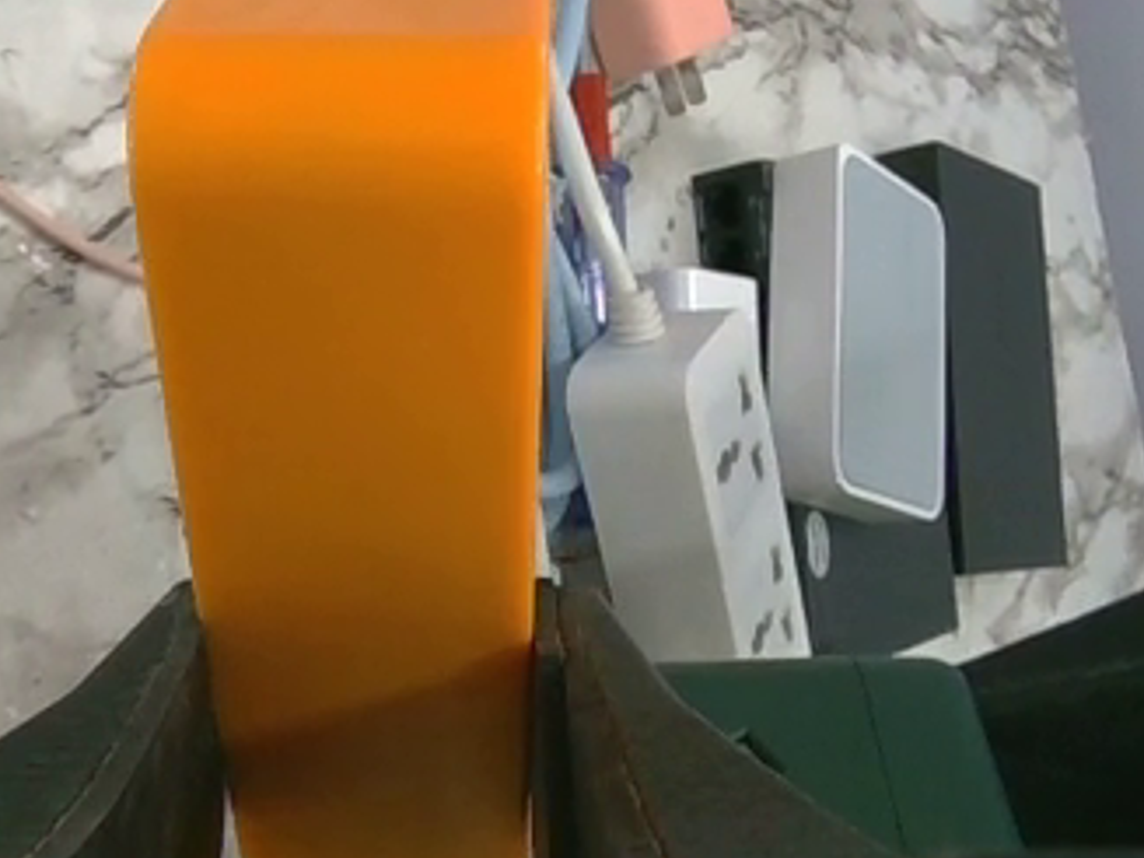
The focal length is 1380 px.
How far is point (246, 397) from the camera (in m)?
0.109
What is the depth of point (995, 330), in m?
0.521
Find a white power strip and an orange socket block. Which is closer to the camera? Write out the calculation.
White power strip: at (666, 411), depth ≈ 31.4 cm
Orange socket block: at (341, 75), depth ≈ 9.8 cm
Compare the depths: 9.8 < 31.4
Closer to the camera: orange socket block
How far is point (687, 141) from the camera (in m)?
0.426
